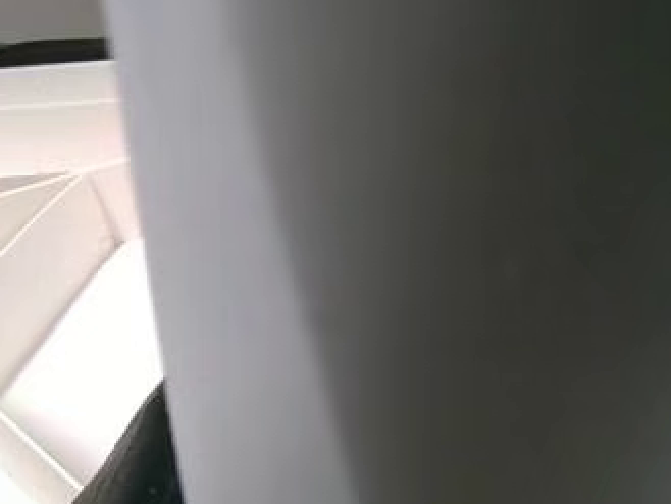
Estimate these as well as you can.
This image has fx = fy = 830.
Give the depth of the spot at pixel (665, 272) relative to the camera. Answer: That's 5.1 centimetres.
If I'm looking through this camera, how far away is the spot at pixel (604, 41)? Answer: About 4.6 centimetres.
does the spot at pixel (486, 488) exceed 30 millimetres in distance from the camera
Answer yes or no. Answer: Yes
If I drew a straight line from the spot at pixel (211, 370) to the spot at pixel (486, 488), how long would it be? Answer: About 2.2 centimetres.
